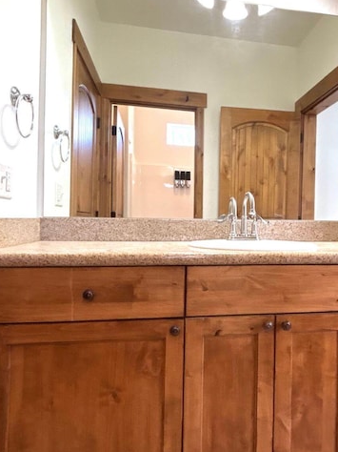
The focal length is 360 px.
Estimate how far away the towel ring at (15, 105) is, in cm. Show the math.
Endpoints: (17, 87), (23, 138)
Real size ~ 17.8 cm
Size in pixels = sqrt((23 - 17)**2 + (138 - 87)**2) = 51 px
Distance = focal length * real size / size in pixels = 360 * 17.8 / 51 = 125.6 cm
